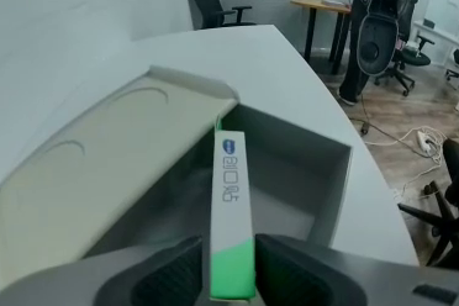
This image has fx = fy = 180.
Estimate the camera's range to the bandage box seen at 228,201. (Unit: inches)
approx. 4 inches

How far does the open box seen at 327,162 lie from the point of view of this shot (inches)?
approx. 6 inches

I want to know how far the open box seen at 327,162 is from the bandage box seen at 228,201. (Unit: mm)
approx. 100 millimeters

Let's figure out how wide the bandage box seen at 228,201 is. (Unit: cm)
approx. 2 centimeters

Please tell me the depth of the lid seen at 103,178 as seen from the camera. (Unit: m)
approx. 0.11 meters

